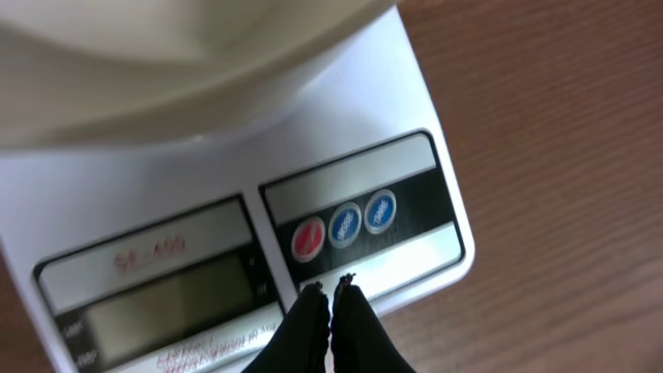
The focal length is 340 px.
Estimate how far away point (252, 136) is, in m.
0.117
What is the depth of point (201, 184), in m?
0.113
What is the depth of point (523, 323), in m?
0.152
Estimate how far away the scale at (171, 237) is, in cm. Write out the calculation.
Real span ≈ 15.1 cm
Opposite edges: (23, 299), (444, 142)
Span in pixels = sqrt((444 - 23)^2 + (299 - 142)^2) = 449 px
Depth = focal length * real span / span in pixels = 340 * 15.1 / 449 = 11.4 cm
